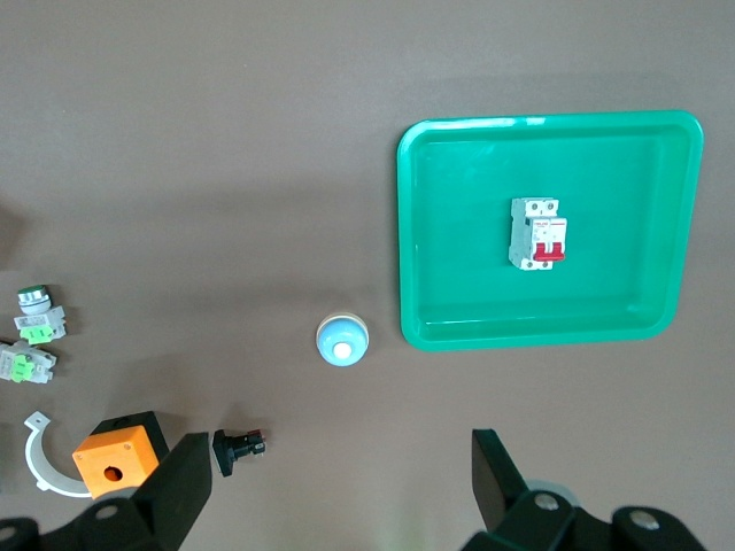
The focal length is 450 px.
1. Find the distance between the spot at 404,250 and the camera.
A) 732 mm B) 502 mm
B) 502 mm
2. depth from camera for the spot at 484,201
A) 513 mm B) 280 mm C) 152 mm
A) 513 mm
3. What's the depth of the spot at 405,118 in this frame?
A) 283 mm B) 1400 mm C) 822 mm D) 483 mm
D) 483 mm
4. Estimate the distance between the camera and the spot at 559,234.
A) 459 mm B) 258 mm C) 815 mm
A) 459 mm
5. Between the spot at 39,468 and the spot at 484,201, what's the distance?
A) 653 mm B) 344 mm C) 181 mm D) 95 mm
A) 653 mm
